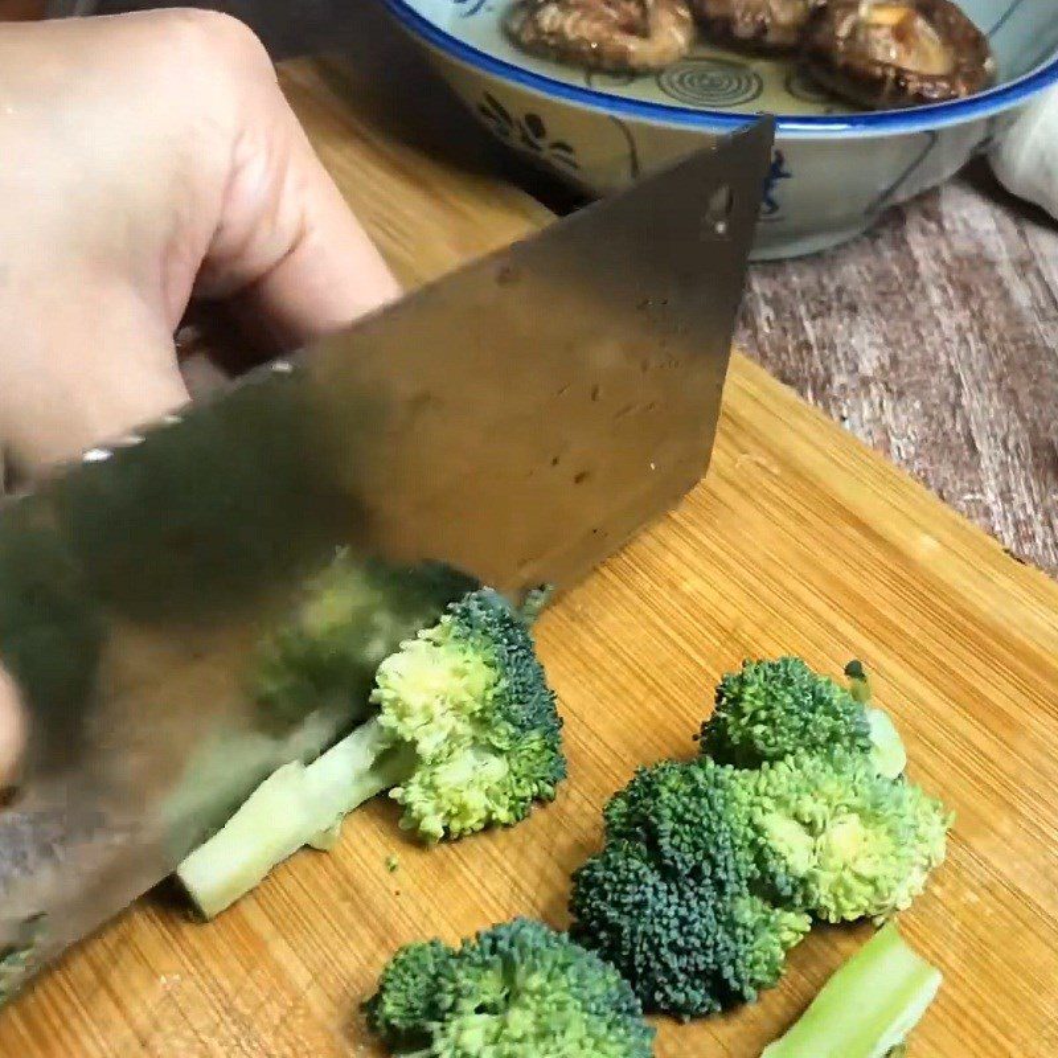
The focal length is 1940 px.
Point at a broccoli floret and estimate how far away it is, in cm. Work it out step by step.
Position in the image: (410, 750)
Edge pixels: (188, 890), (542, 671)
Apparent size = sqrt((542 - 188)^2 + (890 - 671)^2) = 416 px
Physical size: about 8.4 cm
Depth = focal length * physical size / apparent size = 1940 * 8.4 / 416 = 39.2 cm
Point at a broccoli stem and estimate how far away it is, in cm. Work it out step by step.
Position in the image: (292, 815)
Edge pixels: (187, 892), (390, 743)
Apparent size = sqrt((390 - 187)^2 + (892 - 743)^2) = 252 px
Physical size: about 5.0 cm
Depth = focal length * physical size / apparent size = 1940 * 5.0 / 252 = 38.5 cm
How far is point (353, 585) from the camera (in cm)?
38.8
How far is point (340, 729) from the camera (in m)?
0.403
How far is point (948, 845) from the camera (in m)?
0.398
